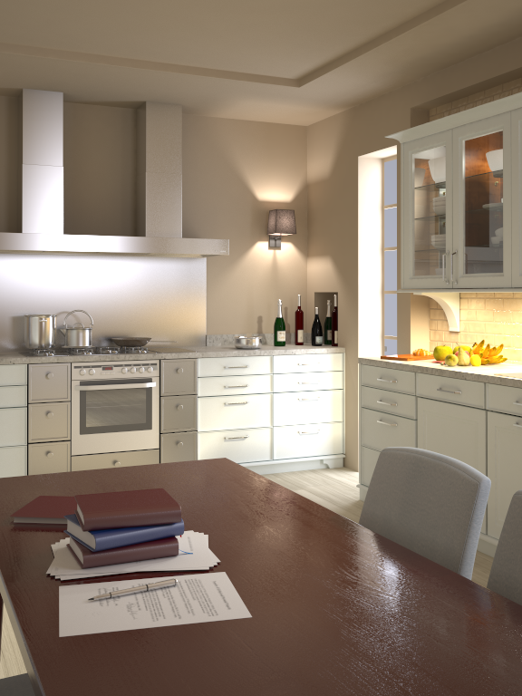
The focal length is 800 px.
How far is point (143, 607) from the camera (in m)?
1.308
